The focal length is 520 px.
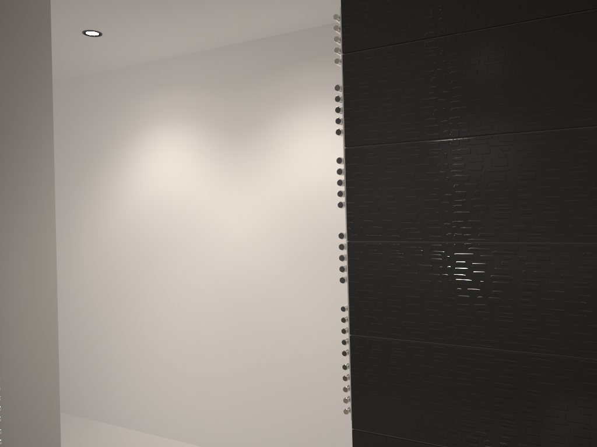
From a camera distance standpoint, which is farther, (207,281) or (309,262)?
(207,281)

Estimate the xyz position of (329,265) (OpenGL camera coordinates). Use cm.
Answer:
(17, -33, -288)

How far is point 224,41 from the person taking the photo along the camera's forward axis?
3119mm

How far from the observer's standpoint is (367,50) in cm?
151

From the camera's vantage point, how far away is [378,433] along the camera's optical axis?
1.51m

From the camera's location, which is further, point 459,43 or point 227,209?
point 227,209

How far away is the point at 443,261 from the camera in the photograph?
141 cm

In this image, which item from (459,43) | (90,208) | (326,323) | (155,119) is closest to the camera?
(459,43)

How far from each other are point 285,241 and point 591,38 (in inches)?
79.9

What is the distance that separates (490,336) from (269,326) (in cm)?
188

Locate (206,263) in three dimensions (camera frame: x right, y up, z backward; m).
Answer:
(-0.58, -0.37, -3.28)

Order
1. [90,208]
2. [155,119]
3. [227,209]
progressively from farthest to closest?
[90,208]
[155,119]
[227,209]

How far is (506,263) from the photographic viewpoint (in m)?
1.33

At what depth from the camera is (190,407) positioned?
11.0ft

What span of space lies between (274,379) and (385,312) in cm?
177

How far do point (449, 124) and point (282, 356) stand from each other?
2.03 m

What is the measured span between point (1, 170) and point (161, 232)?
5.51 feet

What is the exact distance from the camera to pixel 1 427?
1.79 metres

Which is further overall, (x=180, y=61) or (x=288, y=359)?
(x=180, y=61)

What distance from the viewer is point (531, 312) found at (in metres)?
1.30

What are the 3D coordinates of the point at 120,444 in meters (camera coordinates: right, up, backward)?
(-1.16, -1.56, -3.37)

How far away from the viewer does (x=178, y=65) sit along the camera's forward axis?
11.1ft

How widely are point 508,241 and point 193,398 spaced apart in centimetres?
262
